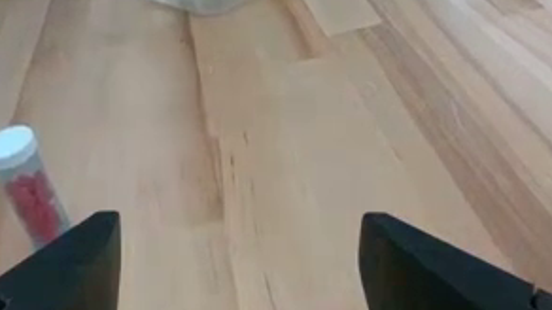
Operator: I'd like the distance from the camera to the point at (501, 34). Use cm.
Robot: approximately 40 cm
Operator: Range to the point at (539, 142) (cm)?
Robot: approximately 32 cm
Operator: is the point at (184, 305) closer than 60 cm to the camera
Yes or no?
Robot: yes
Operator: Q: distance between the point at (509, 6) and the point at (184, 305) (cm)?
Robot: approximately 30 cm
Operator: In this picture, how far from the camera is the point at (375, 93) (cm)?
Robot: approximately 37 cm
Operator: Can you see whether the point at (261, 258) or the point at (509, 6) is farther from the camera?
Robot: the point at (509, 6)
